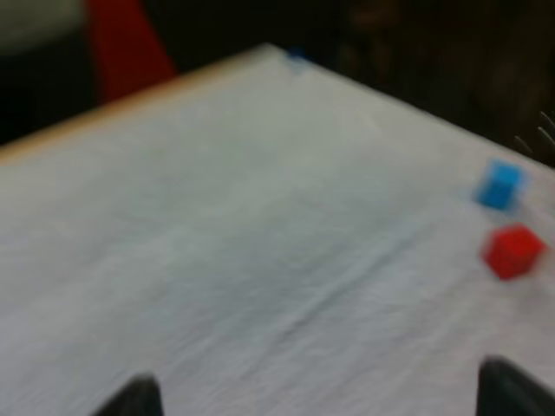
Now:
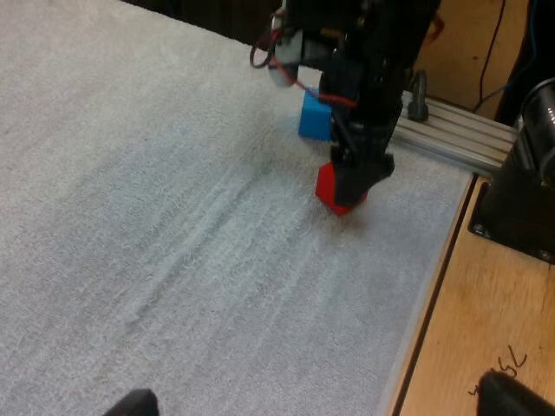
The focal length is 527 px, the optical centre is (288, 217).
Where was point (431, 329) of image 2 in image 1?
out of view
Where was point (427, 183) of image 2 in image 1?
out of view
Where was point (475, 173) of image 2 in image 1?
out of view
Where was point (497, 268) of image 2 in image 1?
out of view
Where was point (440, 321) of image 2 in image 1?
out of view
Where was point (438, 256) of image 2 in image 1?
out of view
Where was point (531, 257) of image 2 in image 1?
out of view
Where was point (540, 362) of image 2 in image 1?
out of view
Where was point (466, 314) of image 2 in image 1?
out of view
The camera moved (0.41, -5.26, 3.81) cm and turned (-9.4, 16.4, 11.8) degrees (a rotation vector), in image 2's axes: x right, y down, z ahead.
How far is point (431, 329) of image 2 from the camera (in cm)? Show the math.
Match in image 1: out of view, so can't triangulate
Depth by eye ~ 46.8 cm
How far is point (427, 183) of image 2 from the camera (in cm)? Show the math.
Match in image 1: out of view, so can't triangulate
Depth by eye ~ 57.7 cm
